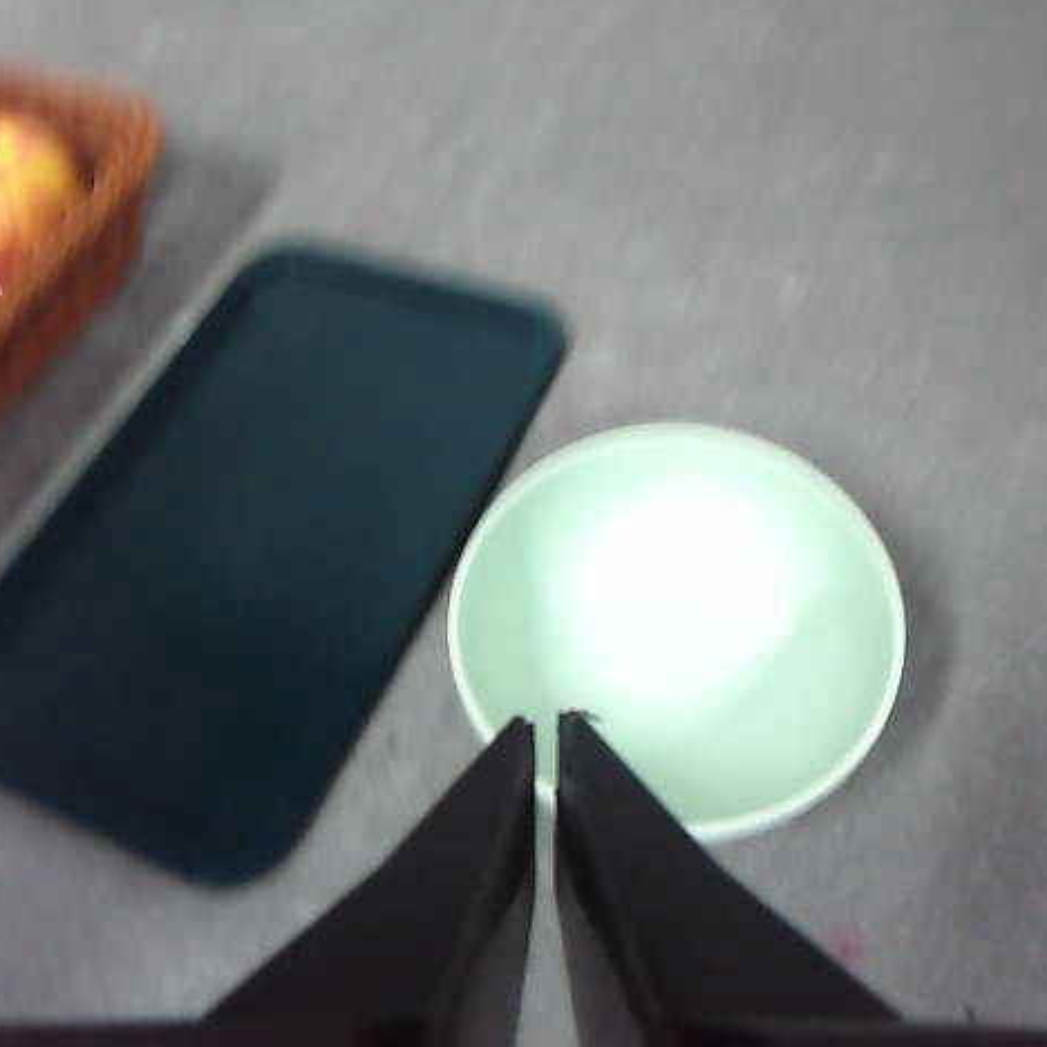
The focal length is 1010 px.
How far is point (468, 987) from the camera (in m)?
0.07
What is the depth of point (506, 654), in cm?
34.0
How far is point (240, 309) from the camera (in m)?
0.46
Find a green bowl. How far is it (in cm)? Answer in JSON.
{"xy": [674, 582], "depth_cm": 36.9}
